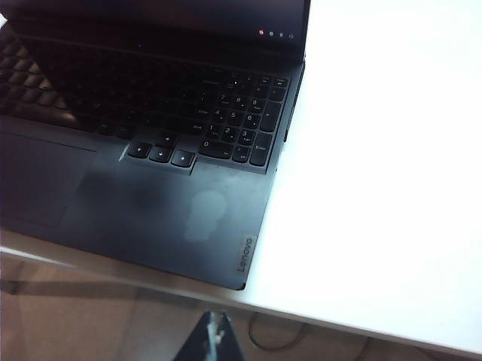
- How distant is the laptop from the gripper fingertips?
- My estimate: 26.9 centimetres.
